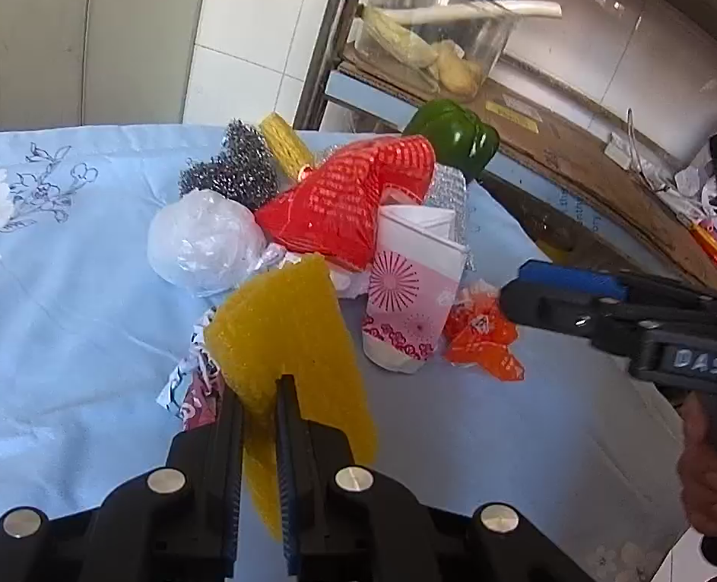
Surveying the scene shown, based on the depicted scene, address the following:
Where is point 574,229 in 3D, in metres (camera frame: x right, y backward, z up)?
(0.301, -0.595, 0.079)

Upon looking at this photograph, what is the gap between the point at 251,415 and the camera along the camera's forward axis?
0.11 meters

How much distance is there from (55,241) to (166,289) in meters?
0.08

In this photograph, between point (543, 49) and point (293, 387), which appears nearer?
point (293, 387)

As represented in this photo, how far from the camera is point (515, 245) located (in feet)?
1.40

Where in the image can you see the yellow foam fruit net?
(291, 344)

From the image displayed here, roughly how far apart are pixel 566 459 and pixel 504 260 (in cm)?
19.0

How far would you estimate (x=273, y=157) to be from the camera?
0.29 metres

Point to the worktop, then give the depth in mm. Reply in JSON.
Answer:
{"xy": [21, 306], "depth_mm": 195}

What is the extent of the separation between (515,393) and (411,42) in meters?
0.51

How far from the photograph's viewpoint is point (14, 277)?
20.4cm

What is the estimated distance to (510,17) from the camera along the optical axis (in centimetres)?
54.5

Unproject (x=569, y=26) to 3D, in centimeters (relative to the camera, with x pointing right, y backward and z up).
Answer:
(44.0, -74.5, 49.7)

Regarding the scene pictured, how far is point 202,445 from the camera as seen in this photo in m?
0.09

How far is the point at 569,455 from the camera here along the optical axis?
268 mm

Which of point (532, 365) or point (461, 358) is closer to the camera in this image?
point (461, 358)

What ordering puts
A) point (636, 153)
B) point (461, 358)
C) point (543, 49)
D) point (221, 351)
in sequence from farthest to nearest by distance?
point (543, 49) > point (636, 153) > point (461, 358) > point (221, 351)

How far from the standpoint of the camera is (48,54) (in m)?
0.58

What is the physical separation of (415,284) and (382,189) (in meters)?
0.05
